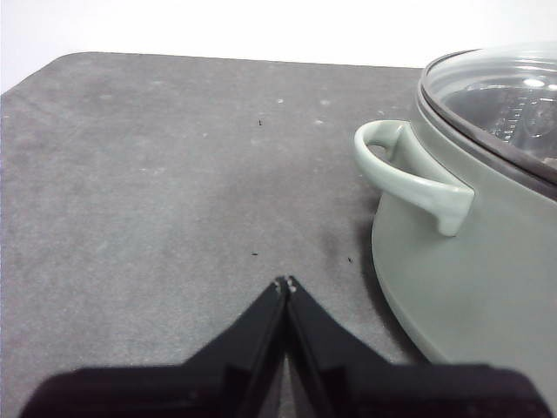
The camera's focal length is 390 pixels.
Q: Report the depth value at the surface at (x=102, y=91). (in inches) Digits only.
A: 22.1
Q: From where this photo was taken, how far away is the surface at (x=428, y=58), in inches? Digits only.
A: 29.4
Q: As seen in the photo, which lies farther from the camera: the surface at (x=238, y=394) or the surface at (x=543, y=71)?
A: surface at (x=543, y=71)
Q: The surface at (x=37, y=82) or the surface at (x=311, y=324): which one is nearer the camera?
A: surface at (x=311, y=324)
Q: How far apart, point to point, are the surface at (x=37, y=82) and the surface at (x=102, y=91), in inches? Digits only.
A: 4.1
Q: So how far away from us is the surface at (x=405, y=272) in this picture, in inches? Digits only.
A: 8.8
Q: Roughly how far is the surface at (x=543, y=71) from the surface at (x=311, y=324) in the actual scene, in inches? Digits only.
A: 11.2
